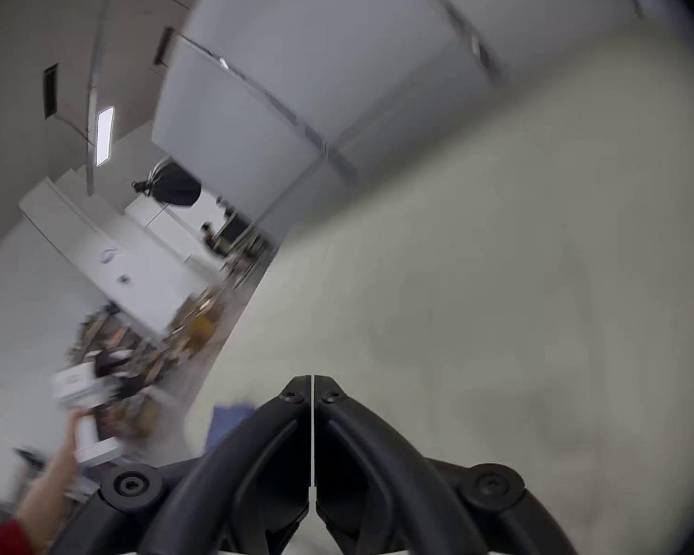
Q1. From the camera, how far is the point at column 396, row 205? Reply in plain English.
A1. The camera is separated from the point at column 396, row 205 by 71.0 centimetres.

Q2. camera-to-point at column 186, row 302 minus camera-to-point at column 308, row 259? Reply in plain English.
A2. From the viewpoint, the point at column 186, row 302 is farther than the point at column 308, row 259 by approximately 397.3 centimetres.

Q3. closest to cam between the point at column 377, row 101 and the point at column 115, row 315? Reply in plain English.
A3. Looking at the point at column 377, row 101 and the point at column 115, row 315, the camera sits closer to the point at column 377, row 101.

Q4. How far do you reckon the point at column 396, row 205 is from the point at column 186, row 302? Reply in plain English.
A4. The distance of the point at column 396, row 205 from the point at column 186, row 302 is about 558.5 centimetres.

